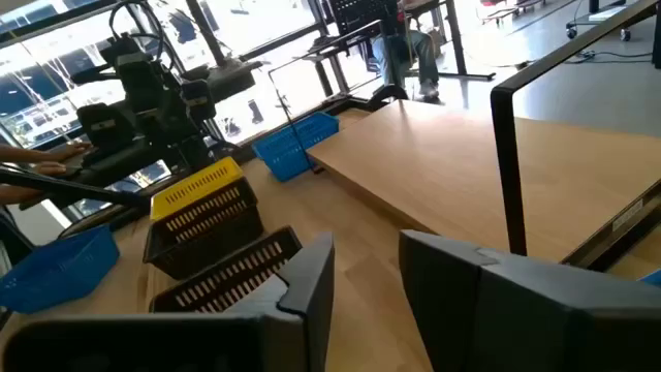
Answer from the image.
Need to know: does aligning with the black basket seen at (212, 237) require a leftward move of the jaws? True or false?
true
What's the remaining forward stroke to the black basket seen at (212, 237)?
28.4 cm
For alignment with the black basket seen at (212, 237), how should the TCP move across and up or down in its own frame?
left: 17.0 cm, down: 15.6 cm
